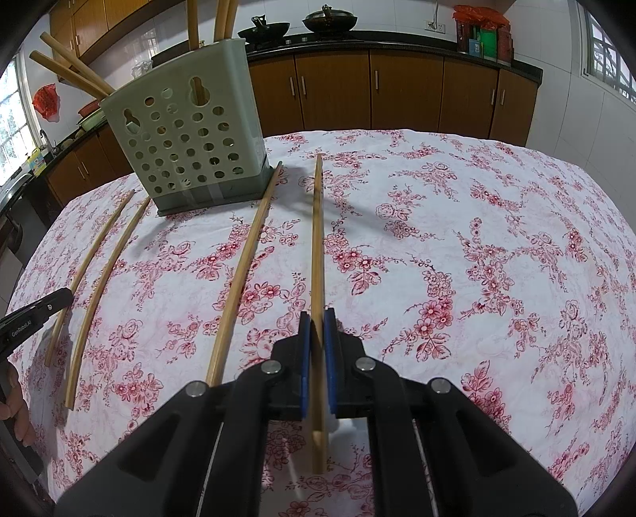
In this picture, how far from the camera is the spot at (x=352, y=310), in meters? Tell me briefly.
Looks like 0.136 m.
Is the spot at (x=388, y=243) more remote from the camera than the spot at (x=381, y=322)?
Yes
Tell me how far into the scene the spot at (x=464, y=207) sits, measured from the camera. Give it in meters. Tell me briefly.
About 0.187 m from the camera.
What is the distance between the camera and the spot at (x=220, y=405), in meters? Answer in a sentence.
I'd estimate 0.063 m.
